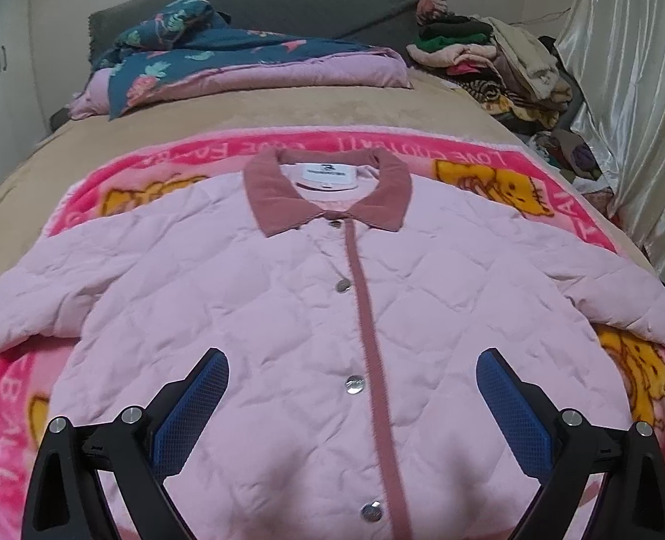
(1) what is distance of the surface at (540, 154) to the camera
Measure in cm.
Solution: approximately 122.5 centimeters
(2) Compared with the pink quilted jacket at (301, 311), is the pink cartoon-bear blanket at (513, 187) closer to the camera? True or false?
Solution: false
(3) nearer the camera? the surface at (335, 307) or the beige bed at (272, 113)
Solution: the surface at (335, 307)
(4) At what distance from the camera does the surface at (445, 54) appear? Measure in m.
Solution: approximately 1.200 meters
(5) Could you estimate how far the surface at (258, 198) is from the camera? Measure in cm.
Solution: approximately 36.7 centimeters
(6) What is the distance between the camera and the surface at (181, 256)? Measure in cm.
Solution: approximately 30.2 centimeters
